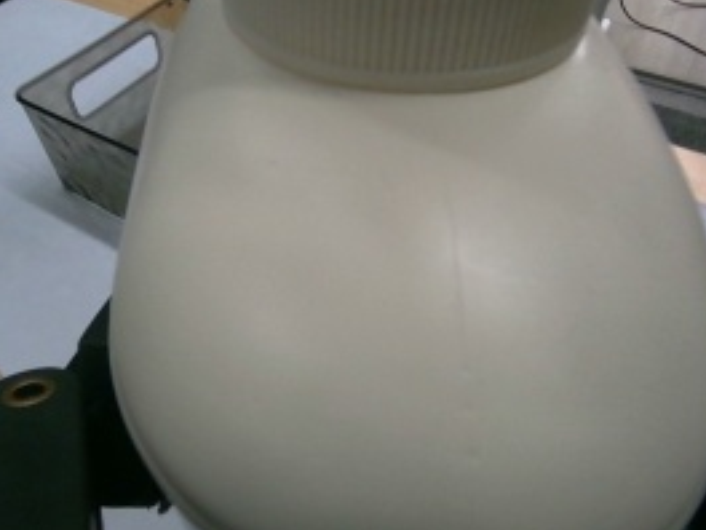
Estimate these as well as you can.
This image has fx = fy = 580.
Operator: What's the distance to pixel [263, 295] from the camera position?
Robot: 6.3 cm.
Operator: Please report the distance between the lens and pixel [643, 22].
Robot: 177.3 cm.
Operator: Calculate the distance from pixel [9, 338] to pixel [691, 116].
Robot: 162.4 cm.
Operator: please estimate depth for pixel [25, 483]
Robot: 6.2 cm.
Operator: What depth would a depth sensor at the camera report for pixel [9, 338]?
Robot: 31.2 cm.
